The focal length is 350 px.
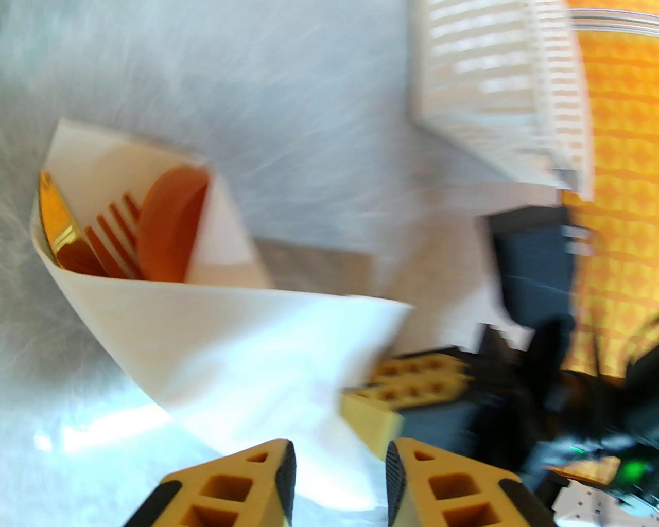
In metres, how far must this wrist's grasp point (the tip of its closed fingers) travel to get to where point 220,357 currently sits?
0.04

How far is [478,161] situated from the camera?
24.6cm

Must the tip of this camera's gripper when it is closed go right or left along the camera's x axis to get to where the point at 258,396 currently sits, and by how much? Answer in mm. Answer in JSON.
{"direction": "left", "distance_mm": 24}

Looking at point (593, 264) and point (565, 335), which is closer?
point (565, 335)

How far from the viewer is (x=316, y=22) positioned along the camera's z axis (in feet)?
0.42

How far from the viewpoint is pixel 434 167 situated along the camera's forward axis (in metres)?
0.20

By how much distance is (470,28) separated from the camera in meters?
0.14

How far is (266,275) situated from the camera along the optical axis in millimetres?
139

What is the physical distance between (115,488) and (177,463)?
0.03 metres

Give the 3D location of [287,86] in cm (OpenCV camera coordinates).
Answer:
(-1.9, -7.9, 12.8)

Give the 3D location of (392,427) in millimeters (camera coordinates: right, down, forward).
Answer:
(28, 70, 144)

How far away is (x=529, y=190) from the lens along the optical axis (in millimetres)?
348

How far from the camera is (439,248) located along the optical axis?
0.729 ft

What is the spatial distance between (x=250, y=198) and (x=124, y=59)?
2.98 inches

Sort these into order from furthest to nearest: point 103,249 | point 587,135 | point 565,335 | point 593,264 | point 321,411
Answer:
point 593,264 → point 587,135 → point 321,411 → point 565,335 → point 103,249

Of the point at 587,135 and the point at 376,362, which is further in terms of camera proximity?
the point at 587,135

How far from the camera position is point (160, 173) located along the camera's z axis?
10.3cm

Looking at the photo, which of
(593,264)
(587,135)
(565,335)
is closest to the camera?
(565,335)

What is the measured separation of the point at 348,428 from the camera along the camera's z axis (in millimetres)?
171

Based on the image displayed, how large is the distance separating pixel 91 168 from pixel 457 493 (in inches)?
5.46

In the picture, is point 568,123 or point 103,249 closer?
point 103,249

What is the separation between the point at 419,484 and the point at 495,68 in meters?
0.18

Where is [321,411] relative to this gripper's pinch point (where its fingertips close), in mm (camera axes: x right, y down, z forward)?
(0, 22, 69)

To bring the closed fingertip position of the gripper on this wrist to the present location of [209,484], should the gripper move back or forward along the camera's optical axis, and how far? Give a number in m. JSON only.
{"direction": "back", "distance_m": 0.032}

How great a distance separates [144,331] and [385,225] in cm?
13.2

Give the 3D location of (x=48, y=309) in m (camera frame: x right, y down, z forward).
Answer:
(-0.093, 0.011, 0.082)

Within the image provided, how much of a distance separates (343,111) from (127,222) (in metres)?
0.11
